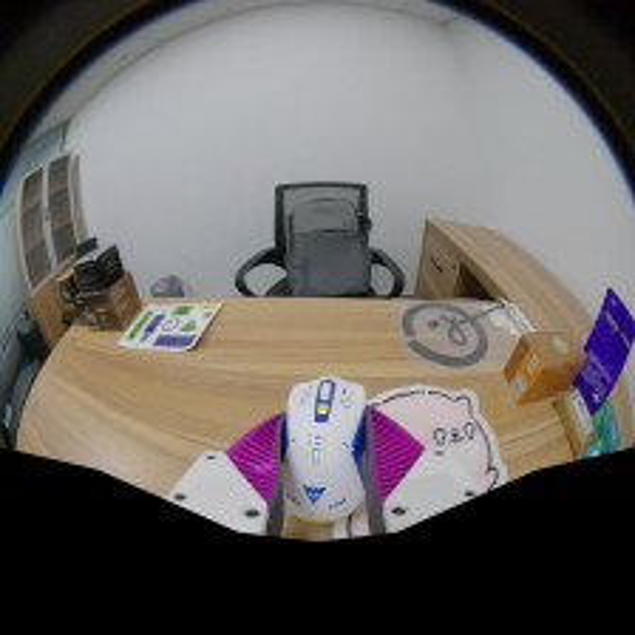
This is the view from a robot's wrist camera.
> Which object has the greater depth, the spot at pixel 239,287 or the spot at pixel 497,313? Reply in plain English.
That would be the spot at pixel 239,287.
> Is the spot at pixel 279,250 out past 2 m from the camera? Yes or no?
no
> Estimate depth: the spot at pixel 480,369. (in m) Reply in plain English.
Depth: 0.308 m.
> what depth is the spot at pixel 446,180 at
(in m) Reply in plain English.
Maybe 1.243 m.
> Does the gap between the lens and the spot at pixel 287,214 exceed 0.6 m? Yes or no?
yes
